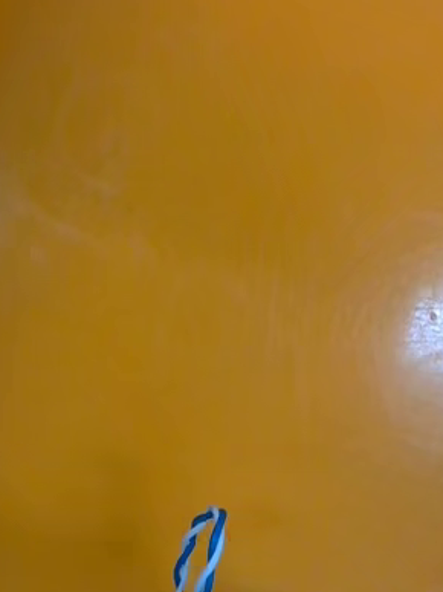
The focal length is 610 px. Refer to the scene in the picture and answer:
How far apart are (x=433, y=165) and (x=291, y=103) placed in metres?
0.032

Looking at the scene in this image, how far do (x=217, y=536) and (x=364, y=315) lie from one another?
0.054 m

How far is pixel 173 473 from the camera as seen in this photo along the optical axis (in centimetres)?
11.9

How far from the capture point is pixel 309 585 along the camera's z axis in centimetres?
12.2

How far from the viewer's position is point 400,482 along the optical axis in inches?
4.89

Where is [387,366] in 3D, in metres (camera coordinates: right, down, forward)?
(0.034, 0.015, 0.124)

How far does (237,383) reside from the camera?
0.397 ft

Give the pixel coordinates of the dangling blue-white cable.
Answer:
[202,552]

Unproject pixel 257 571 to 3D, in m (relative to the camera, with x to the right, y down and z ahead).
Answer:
(0.007, 0.057, 0.121)

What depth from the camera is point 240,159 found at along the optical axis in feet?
0.401

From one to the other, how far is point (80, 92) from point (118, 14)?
1.7 centimetres

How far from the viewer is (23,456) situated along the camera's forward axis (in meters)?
0.117

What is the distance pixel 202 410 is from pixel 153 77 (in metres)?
0.066

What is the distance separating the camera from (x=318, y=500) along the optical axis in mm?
122

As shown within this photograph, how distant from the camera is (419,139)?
12.6 centimetres
